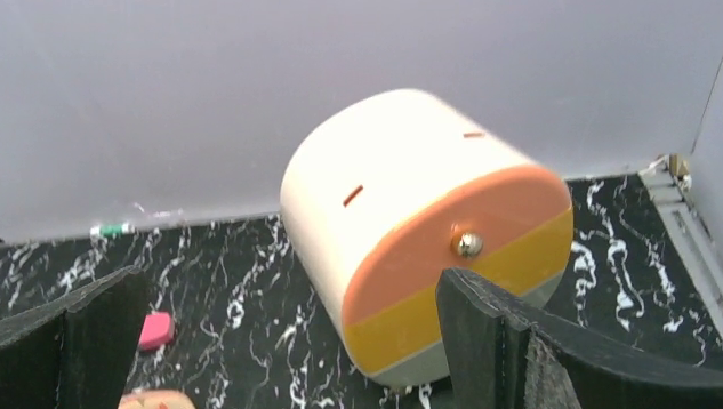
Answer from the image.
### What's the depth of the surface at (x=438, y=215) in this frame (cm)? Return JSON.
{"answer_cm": 36.4}

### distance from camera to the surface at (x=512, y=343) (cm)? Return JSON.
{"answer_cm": 9.9}

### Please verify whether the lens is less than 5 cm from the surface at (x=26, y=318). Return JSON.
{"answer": false}

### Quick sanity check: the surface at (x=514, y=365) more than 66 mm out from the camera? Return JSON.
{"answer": true}

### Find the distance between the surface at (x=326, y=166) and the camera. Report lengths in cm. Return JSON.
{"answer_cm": 43.8}

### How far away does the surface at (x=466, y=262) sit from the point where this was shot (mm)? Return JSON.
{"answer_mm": 404}

